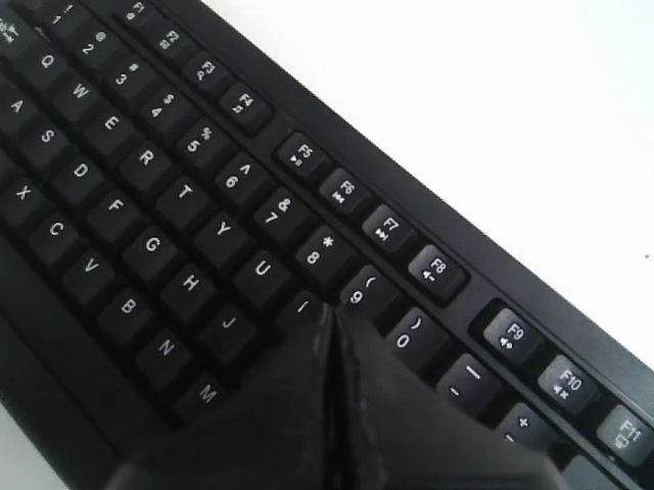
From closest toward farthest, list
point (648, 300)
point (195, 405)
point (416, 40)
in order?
1. point (195, 405)
2. point (648, 300)
3. point (416, 40)

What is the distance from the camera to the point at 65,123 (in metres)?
0.177

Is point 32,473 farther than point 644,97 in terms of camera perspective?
No

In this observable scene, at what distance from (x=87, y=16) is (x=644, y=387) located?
21.8 centimetres

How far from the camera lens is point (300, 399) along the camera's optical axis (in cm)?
7.3

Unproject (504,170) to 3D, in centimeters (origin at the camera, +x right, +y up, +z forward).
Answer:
(6.5, 2.0, 18.5)

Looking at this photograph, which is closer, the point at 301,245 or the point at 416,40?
the point at 301,245

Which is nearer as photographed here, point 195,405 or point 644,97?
point 195,405

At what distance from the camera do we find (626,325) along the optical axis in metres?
0.169

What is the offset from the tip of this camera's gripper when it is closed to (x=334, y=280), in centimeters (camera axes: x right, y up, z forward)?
(0.1, 1.7, 3.3)

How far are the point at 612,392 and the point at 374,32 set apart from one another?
14.8cm

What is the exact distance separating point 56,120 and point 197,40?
0.057m

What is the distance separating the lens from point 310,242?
0.156 meters

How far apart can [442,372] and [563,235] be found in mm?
72

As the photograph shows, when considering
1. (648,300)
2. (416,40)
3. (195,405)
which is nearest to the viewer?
(195,405)

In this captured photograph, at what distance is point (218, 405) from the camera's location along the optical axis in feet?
0.490

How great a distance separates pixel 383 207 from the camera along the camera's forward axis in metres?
0.156

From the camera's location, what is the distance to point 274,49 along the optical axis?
0.200 meters

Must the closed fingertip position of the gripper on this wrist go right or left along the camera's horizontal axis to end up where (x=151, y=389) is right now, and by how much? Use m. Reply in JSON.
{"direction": "left", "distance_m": 0.054}

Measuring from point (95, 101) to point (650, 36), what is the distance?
0.207 meters

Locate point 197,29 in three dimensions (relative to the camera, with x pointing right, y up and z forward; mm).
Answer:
(-46, 70, 182)

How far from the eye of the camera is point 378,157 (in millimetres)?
164

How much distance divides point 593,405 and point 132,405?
5.21 inches

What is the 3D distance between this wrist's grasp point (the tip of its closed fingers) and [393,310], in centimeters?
3.5

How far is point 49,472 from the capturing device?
16.4 centimetres

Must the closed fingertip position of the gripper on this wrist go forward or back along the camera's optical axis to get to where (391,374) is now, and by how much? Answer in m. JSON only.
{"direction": "back", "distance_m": 0.038}

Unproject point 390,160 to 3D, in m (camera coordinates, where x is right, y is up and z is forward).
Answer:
(0.021, 0.021, 0.163)
